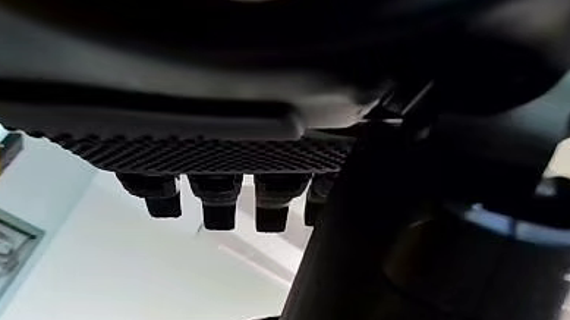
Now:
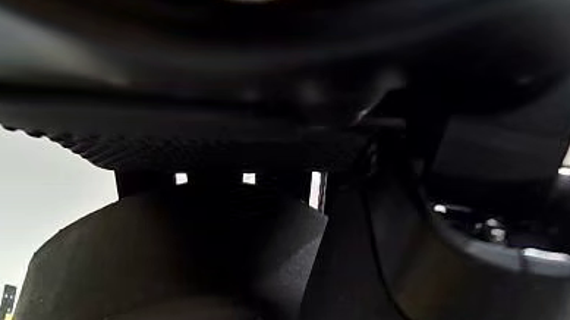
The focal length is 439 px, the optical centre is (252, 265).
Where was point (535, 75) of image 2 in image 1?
on the gripper
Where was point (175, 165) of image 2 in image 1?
on the gripper
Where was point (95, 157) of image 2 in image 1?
on the gripper
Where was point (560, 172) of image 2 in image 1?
on the gripper
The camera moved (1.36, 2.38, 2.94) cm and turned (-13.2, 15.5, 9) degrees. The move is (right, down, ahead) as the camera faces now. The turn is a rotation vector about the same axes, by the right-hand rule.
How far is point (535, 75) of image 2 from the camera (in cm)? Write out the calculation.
Match in image 1: it moves with the camera, so can't triangulate
Depth by eye: about 5.0 cm
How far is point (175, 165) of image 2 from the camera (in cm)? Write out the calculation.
Match in image 1: it moves with the camera, so can't triangulate
Depth by eye: about 8.3 cm
